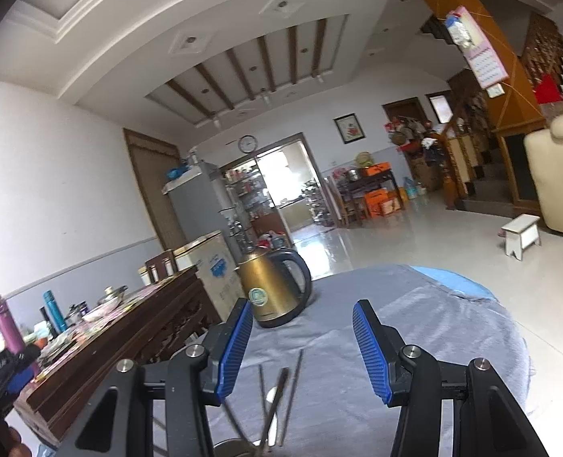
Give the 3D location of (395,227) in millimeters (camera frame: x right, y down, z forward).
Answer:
(1539, -22, 3115)

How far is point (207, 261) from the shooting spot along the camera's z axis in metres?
2.187

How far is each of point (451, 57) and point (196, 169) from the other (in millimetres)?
5540

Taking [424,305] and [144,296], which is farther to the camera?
[144,296]

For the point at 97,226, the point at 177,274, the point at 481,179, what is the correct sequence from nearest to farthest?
the point at 177,274, the point at 97,226, the point at 481,179

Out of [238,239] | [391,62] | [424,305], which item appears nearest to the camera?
[424,305]

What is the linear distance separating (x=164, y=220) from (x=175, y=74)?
1.756 metres

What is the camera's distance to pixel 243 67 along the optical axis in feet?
9.294

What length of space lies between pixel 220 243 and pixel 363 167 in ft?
9.765

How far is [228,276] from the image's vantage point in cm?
254.3

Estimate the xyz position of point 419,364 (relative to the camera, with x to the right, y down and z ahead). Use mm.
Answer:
(44, 44, 62)

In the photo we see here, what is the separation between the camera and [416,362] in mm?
63

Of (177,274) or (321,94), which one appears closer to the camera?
(177,274)

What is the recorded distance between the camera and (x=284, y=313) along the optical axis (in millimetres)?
643

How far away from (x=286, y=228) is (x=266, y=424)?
4.588m

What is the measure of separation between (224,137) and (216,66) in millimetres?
2222

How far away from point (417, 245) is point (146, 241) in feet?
9.209

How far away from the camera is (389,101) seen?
4408 mm

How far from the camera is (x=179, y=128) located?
3.614 meters

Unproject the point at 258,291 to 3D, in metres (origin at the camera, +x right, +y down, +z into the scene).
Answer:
(-0.063, 0.169, 0.649)

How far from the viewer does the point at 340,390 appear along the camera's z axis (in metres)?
0.329

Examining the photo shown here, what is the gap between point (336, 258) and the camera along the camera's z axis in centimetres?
297.9

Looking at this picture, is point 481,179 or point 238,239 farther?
point 238,239
